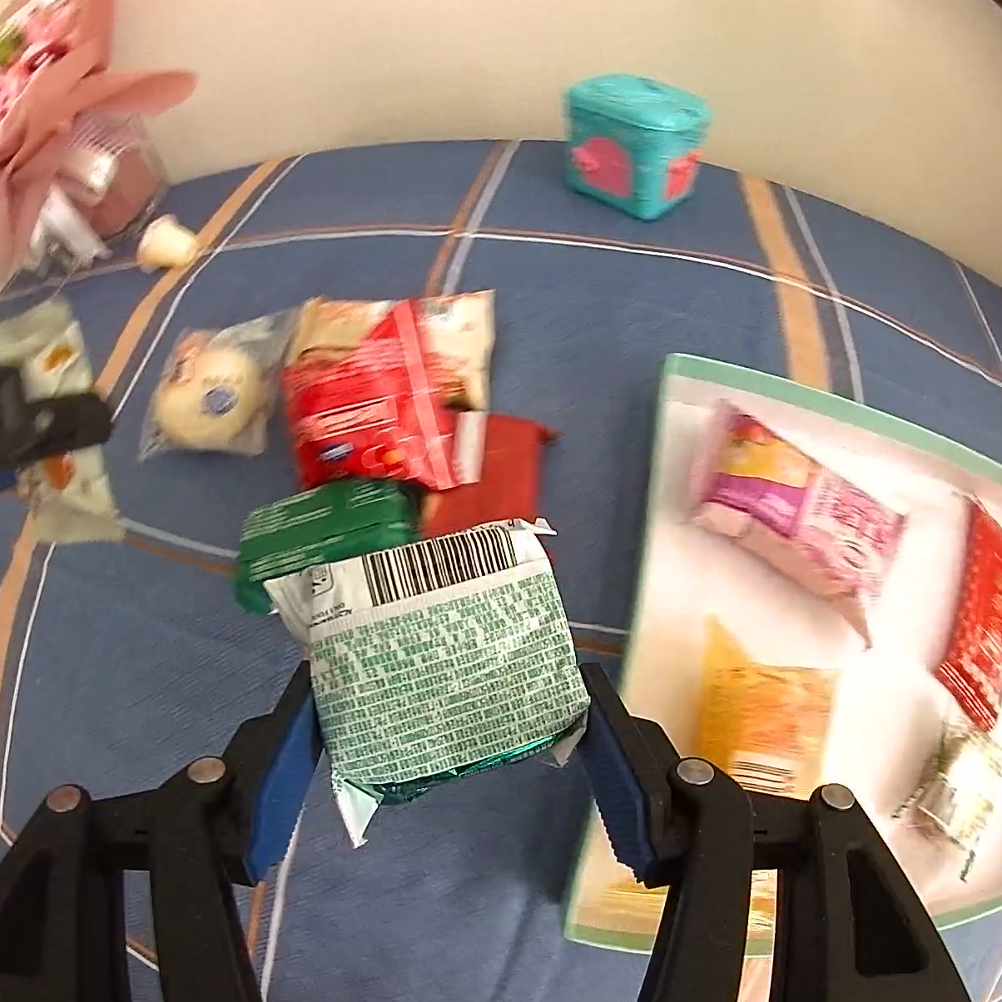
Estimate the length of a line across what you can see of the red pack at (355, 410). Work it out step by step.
Physical span: about 5.7 cm
Endpoints: (289, 425), (436, 392)
Apparent span = sqrt((436 - 289)^2 + (425 - 392)^2) = 151 px
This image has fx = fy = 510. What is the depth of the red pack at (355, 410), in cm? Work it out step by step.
Distance = focal length * physical span / apparent span = 510 * 5.7 / 151 = 19.3 cm
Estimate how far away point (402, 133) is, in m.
0.368
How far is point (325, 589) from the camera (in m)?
0.107
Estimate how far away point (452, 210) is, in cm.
29.0
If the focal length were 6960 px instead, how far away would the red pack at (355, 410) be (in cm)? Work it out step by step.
Distance = focal length * physical span / apparent span = 6960 * 5.7 / 151 = 262.7 cm
